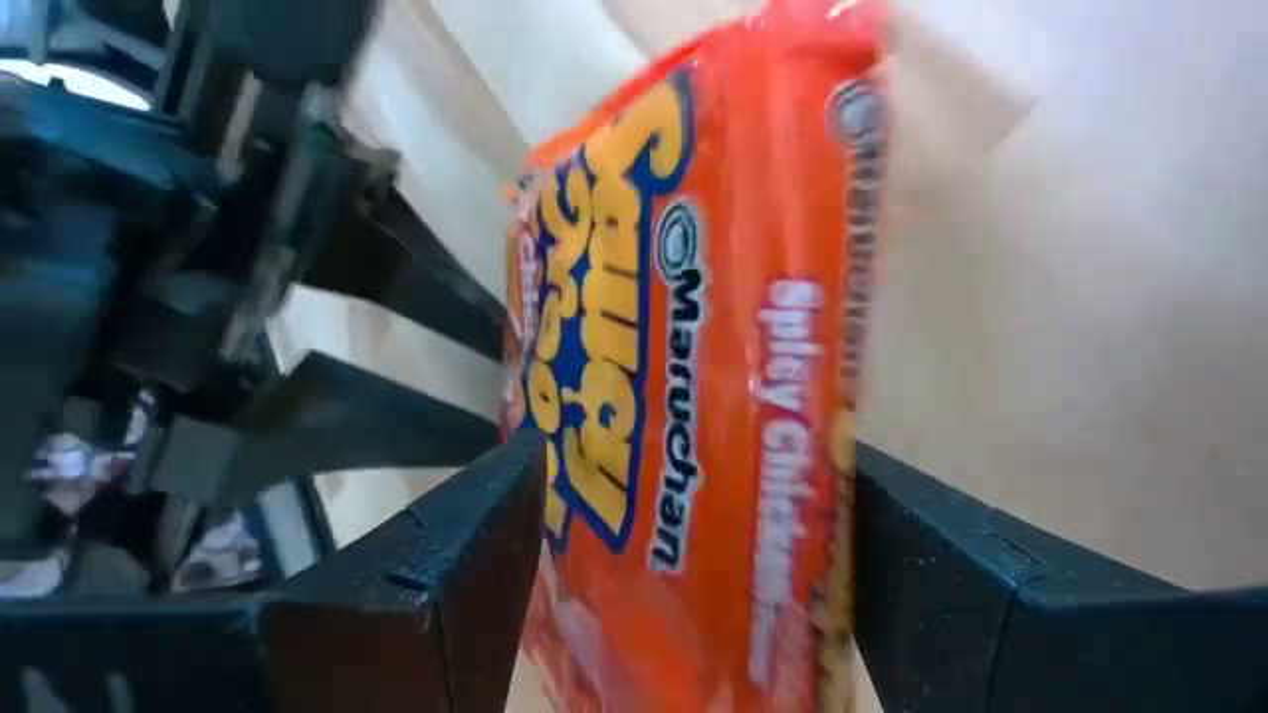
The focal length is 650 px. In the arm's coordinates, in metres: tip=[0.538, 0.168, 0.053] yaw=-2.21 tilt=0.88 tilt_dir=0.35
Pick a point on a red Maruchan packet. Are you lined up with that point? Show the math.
Red Maruchan packet: pixel (694, 250)
Where the gripper would land if lowered straight down: (691, 463)
Error right in the image ≈ 0.013 m
Error up in the image ≈ 0.032 m
Image right, in the arm's axes = (cos(yaw), sin(yaw)) = (cos(-2.21), sin(-2.21)) = (-0.597, -0.803)
Image up, in the arm's axes = (-sin(yaw), cos(yaw)) = (0.803, -0.597)
Move = error right · image right + error up · image up = 0.013 · (-0.597, -0.803) + 0.032 · (0.803, -0.597) = (0.018, -0.030) m
New position = tip + move = (0.538, 0.168) + (0.018, -0.030) = (0.556, 0.138) m
Distance to move = √(0.018² + (-0.030)²) = 0.035 m
Lined up (within 0.02 m)? 0.035 ≥ 0.02, so no
